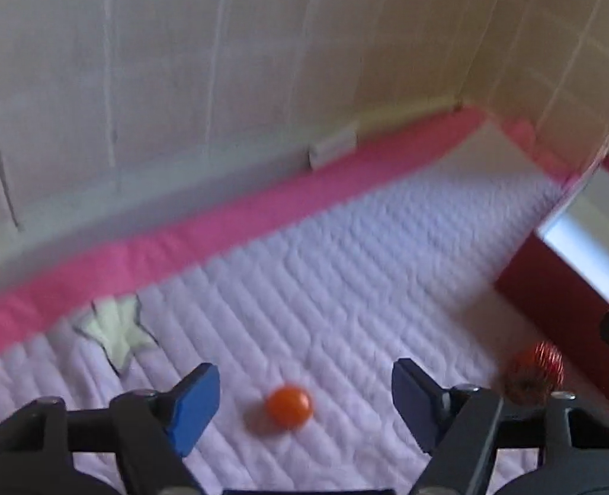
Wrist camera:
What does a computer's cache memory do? Keeps frequently used data quickly accessible
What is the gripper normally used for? Grasping
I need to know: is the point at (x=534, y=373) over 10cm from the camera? yes
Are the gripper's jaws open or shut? Open
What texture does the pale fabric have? It has a quilted texture with stitched lines.
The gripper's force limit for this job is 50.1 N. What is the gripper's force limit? The gripper's force limit is 50.1 N.
